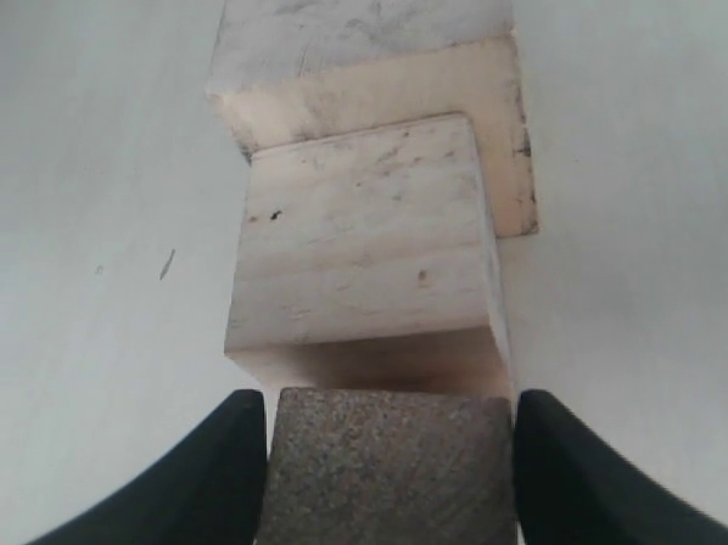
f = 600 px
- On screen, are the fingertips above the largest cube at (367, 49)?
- No.
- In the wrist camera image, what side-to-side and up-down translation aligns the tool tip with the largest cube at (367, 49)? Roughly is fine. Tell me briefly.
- Correction is 0.01 metres left and 0.07 metres up.
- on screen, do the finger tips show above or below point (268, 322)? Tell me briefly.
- In the frame, the finger tips are below point (268, 322).
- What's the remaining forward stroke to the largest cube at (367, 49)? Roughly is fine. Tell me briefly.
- Still 0.04 metres.
